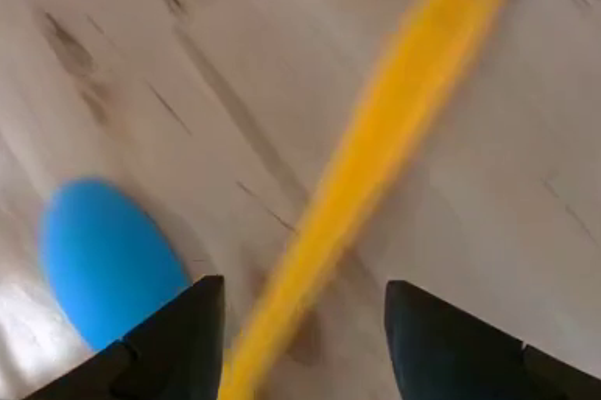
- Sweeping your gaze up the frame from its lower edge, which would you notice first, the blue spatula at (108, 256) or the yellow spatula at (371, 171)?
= the blue spatula
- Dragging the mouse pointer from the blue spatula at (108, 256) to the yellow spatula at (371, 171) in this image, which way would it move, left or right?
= right
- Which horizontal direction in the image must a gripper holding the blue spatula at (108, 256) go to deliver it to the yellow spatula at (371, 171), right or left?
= right
